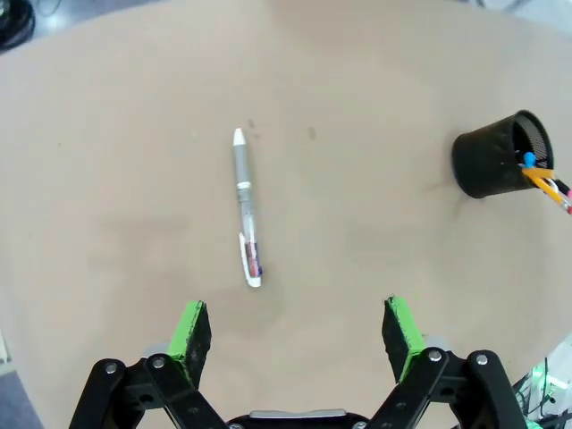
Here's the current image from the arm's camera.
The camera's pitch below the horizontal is 78°.
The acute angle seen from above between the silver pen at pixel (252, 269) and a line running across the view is 83°.
